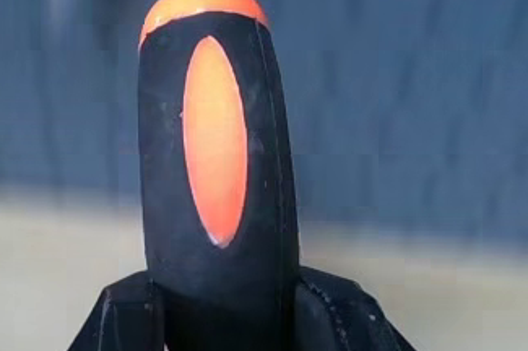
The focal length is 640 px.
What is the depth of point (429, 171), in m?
0.221
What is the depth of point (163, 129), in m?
0.095
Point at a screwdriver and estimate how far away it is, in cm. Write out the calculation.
Location: (215, 216)
Edge pixels: (160, 288), (294, 280)
Apparent size = √((294 − 160)² + (288 − 280)²) = 134 px
True size ≈ 1.9 cm
Distance = focal length × true size / apparent size = 640 × 1.9 / 134 = 9.1 cm
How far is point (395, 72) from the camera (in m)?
0.192
